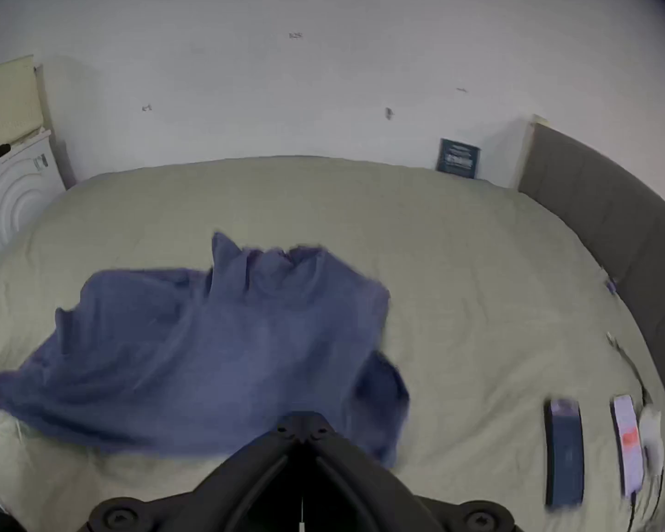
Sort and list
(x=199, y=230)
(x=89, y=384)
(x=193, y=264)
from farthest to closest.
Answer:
(x=199, y=230) > (x=193, y=264) > (x=89, y=384)

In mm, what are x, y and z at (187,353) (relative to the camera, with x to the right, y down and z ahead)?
(-159, 93, 247)

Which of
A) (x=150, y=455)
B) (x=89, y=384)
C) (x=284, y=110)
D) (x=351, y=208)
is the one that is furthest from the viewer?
(x=284, y=110)

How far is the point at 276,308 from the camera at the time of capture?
0.301m

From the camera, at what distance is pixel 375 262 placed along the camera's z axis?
42.3 cm

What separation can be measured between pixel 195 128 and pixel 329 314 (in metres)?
1.017

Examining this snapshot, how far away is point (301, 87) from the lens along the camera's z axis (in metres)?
0.819

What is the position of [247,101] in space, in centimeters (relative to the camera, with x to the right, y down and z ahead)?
(-29.8, -63.3, 84.1)

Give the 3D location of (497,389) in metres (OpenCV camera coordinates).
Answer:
(0.210, 0.145, 0.261)

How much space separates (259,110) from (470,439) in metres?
1.092

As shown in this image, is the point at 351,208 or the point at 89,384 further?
the point at 351,208

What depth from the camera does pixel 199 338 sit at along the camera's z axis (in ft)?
0.856

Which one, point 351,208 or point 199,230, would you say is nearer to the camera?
point 199,230

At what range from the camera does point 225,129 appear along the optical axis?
899 mm

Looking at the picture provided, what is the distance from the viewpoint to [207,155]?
96.2cm

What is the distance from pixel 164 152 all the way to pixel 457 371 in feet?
4.175

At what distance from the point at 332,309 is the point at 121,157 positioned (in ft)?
4.297

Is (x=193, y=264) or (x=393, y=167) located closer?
(x=193, y=264)

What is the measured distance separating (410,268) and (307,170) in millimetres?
519

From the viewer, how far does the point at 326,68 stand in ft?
2.544

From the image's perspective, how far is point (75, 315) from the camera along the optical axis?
0.259 metres

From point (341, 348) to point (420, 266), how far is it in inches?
8.67

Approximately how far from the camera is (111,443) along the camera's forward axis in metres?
0.160
